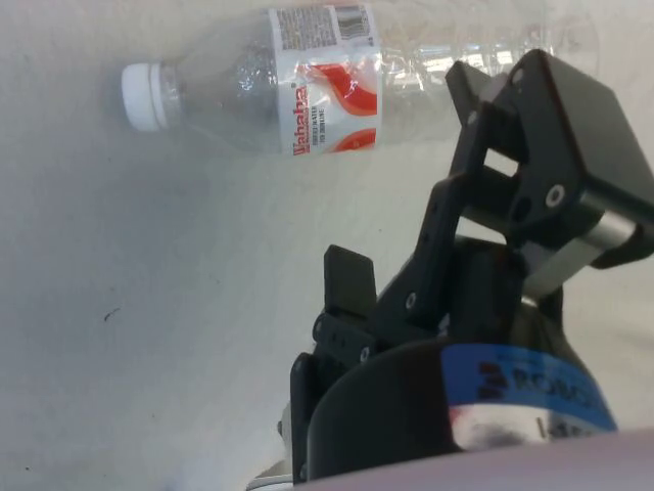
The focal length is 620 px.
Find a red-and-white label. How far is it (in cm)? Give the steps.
Position in the image: (328, 56)
Edges: (278, 82), (380, 74)
Apparent size = √((380 - 278)² + (82 - 74)²) = 102 px
Physical size ≈ 4.6 cm
Depth = focal length × physical size / apparent size = 620 × 4.6 / 102 = 28.0 cm
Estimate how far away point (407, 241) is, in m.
0.432
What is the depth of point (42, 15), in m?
0.302
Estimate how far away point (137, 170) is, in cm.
36.5
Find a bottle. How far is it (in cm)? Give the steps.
Position in the image: (314, 79)
Edges: (122, 94), (596, 58)
Apparent size = √((596 - 122)² + (94 - 58)²) = 475 px
Physical size ≈ 22.3 cm
Depth = focal length × physical size / apparent size = 620 × 22.3 / 475 = 29.1 cm
